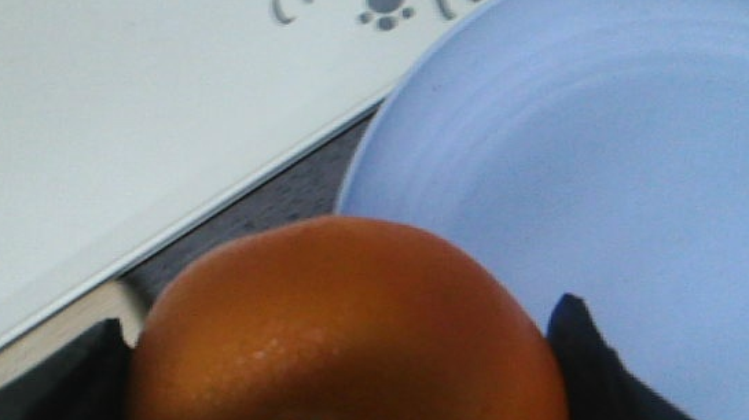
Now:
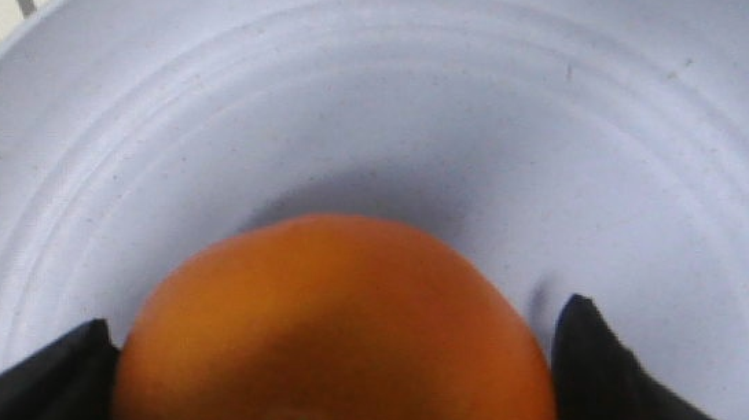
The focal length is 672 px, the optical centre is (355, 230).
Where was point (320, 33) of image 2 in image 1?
[652, 43]
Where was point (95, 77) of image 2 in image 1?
[504, 50]
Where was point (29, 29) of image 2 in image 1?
[482, 13]
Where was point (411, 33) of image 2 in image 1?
[715, 51]
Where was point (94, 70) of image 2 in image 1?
[504, 46]
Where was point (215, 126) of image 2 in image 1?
[566, 95]
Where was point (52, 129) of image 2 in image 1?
[470, 80]
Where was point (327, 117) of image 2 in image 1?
[643, 100]
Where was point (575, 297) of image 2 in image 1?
on the gripper
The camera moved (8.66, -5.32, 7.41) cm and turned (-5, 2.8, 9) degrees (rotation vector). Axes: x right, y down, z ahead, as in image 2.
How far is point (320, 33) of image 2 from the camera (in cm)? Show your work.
Same point in image 1: (652, 43)
Lens distortion: small
Without the rotation = (652, 43) rotated by (5, -2.8, -9) degrees = (585, -60)
Disparity in x = 585 - 320 = 265 px
Pixels from centre = 585 - 355 = 230 px
Depth = (focal length * move right - pixels from centre * move ahead) / disparity = (672 * 8.66 - 230 * 7.41) / 265 = (5819.52 - 1704.3) / 265 = 4115.22 / 265 = 15.5 cm
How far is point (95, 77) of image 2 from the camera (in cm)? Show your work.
Same point in image 1: (504, 50)
Lens distortion: small
Without the rotation = (504, 50) rotated by (5, -2.8, -9) degrees = (439, -32)
Disparity in x = 439 - 95 = 344 px
Pixels from centre = 439 - 355 = 84 px
Depth = (focal length * move right - pixels from centre * move ahead) / disparity = (672 * 8.66 - 84 * 7.41) / 344 = (5819.52 - 622.44) / 344 = 5197.08 / 344 = 15.1 cm
